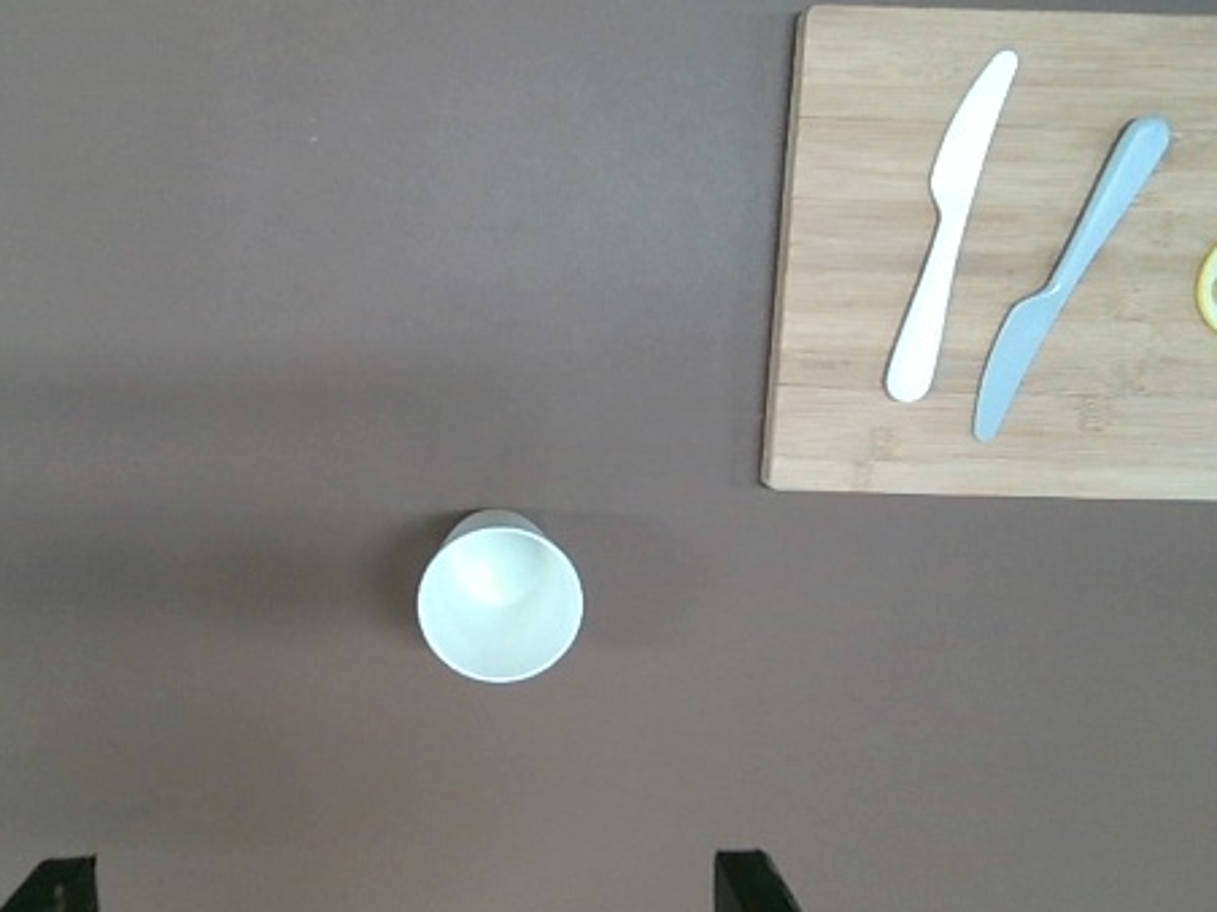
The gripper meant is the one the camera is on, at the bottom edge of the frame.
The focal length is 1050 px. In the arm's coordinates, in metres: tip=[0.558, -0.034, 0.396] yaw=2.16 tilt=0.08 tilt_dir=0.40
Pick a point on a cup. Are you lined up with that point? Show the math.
Cup: at (503, 594)
Spot straight below the gripper: (459, 456)
Error right in the image ≈ 0.023 m
Error up in the image ≈ -0.073 m
Image right, in the arm's axes = (cos(yaw), sin(yaw)) = (cos(2.16), sin(2.16)) = (-0.556, 0.831)
Image up, in the arm's axes = (-sin(yaw), cos(yaw)) = (-0.831, -0.556)
Move = error right × image right + error up × image up = 0.023 × (-0.556, 0.831) + (-0.073) × (-0.831, -0.556) = (0.048, 0.060) m
Target = tip + move = (0.558, -0.034) + (0.048, 0.060) = (0.606, 0.026) m
Distance to move = √(0.048² + 0.060²) = 0.077 m
Lined up (within 0.02 m)? 0.077 ≥ 0.02, so no
